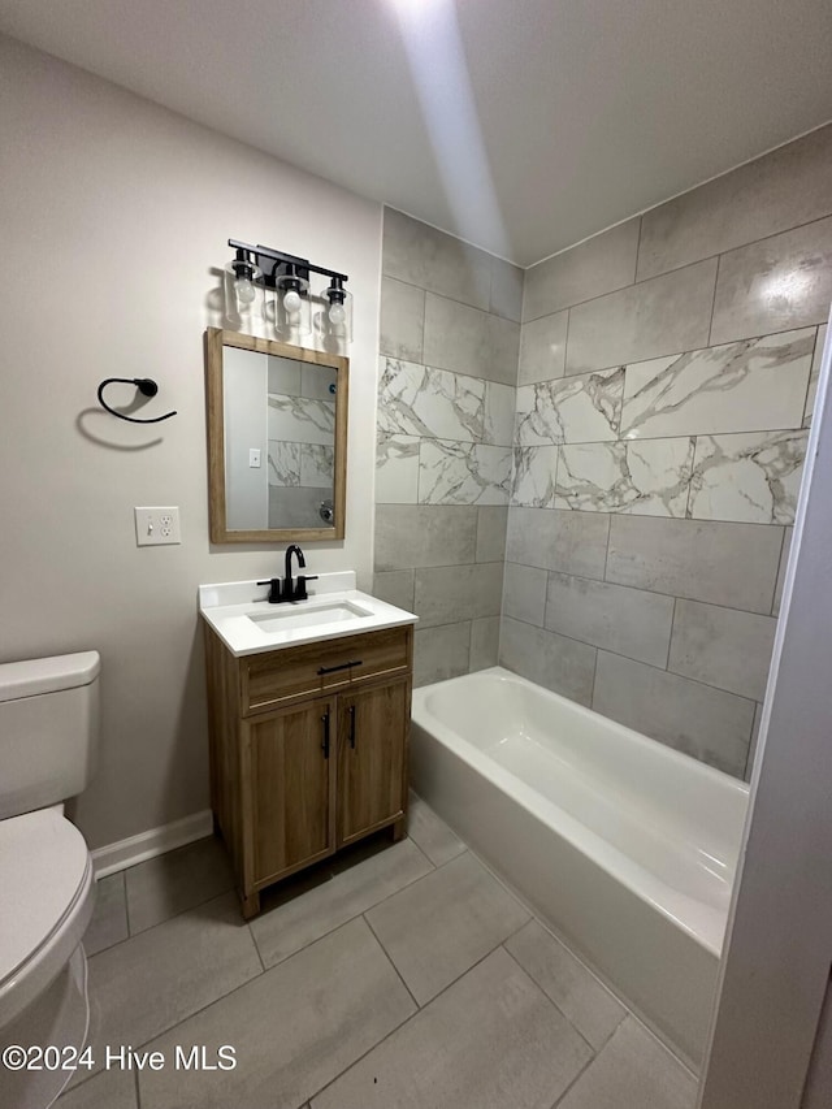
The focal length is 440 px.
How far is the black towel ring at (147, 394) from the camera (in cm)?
141.5
